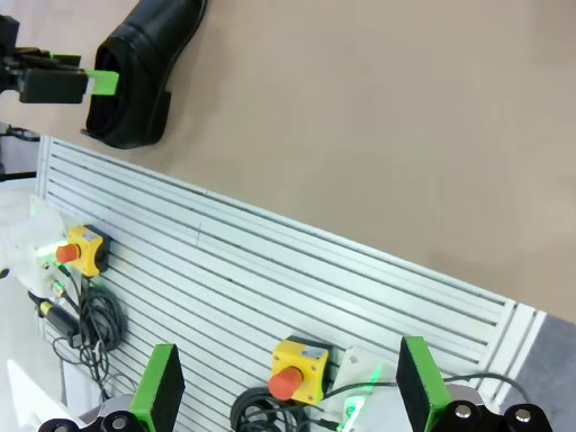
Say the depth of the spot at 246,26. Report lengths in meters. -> About 0.427 meters
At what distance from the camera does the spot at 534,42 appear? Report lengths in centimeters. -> About 30.3 centimeters
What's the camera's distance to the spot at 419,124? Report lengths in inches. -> About 14.4 inches
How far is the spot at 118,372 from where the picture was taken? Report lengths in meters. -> About 0.831 meters
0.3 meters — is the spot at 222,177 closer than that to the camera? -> No
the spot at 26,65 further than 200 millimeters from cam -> Yes
